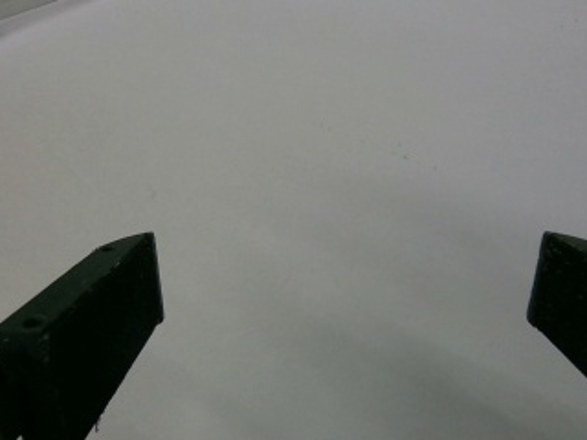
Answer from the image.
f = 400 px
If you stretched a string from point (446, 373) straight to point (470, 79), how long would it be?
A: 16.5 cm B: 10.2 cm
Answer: A: 16.5 cm
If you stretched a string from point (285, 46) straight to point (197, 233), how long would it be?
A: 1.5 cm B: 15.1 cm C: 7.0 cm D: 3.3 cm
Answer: B: 15.1 cm
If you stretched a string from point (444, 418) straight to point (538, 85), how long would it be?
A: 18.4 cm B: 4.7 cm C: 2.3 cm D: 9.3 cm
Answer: A: 18.4 cm
